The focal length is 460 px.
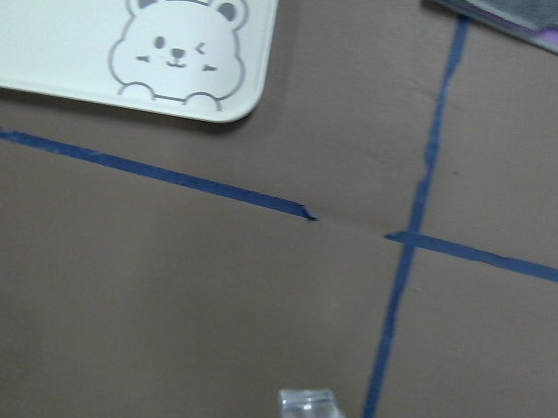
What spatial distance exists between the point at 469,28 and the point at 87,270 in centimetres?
35.8

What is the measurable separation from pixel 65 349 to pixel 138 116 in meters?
0.197

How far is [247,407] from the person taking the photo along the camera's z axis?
352mm

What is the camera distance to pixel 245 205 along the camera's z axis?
0.362m

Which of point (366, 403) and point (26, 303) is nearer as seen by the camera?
point (366, 403)

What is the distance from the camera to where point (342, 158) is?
359 mm

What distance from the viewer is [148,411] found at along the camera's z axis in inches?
14.07

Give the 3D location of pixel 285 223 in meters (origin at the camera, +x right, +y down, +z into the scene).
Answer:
(0.005, 0.011, 0.359)

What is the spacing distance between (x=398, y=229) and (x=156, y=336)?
0.681 feet

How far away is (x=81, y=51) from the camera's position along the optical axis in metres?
0.380

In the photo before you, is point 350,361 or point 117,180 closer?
point 350,361

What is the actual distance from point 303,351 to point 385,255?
9.7cm

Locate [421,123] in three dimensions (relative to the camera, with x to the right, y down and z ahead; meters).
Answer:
(0.110, -0.066, 0.356)

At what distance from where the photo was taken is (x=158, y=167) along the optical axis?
1.214 ft

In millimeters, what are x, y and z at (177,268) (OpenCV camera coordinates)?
(-80, 48, 363)

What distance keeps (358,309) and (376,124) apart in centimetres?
14.4

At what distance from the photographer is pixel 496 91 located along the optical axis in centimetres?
35.4

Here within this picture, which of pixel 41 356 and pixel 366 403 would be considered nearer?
pixel 366 403

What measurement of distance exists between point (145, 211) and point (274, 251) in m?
0.109

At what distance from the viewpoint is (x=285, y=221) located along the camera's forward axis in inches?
14.14

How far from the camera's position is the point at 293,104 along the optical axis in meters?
0.365
